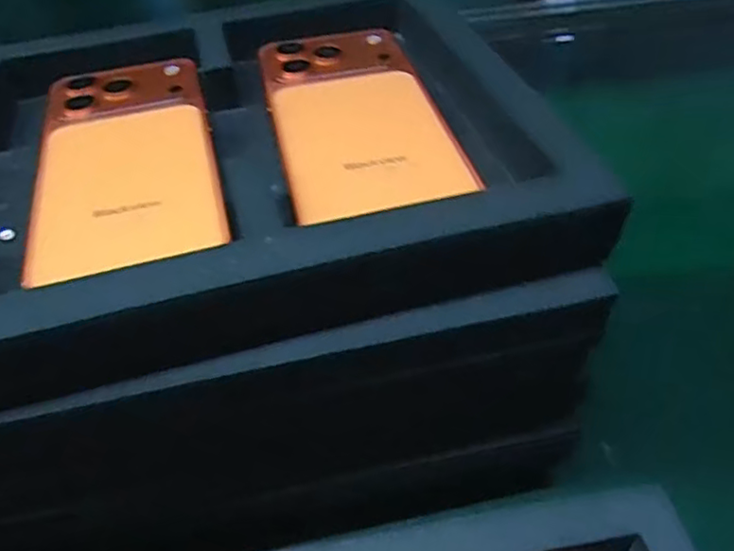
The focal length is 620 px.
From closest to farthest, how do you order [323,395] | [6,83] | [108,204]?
[108,204] < [323,395] < [6,83]

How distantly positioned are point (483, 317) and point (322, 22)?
220 mm

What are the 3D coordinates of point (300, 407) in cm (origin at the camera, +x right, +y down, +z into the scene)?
(-3.0, 6.0, 28.2)

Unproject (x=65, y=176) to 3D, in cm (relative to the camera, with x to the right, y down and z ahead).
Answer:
(-12.8, -4.2, 26.0)

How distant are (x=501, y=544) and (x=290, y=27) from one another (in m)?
0.29

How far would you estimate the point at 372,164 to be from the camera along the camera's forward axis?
0.26 metres

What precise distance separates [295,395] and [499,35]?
0.92 m

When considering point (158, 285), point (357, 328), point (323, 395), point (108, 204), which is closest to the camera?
point (158, 285)

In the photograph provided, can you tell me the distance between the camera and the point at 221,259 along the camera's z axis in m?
0.20

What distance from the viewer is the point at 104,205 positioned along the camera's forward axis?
0.25m

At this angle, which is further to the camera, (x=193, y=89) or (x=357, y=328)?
(x=193, y=89)

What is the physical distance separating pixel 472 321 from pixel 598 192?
0.06m

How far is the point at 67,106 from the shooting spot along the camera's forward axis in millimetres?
303

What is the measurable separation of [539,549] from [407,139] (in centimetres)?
18.0

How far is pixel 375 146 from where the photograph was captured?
0.27 metres

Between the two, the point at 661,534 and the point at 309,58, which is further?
the point at 309,58

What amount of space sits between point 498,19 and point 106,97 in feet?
2.78

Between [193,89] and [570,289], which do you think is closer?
[570,289]

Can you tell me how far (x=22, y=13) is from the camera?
42.74 inches

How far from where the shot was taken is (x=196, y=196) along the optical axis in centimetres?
25.4

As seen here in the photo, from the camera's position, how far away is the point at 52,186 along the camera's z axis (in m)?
0.26

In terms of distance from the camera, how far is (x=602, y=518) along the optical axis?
264 millimetres

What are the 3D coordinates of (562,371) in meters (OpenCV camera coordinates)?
(0.085, 0.042, 0.274)
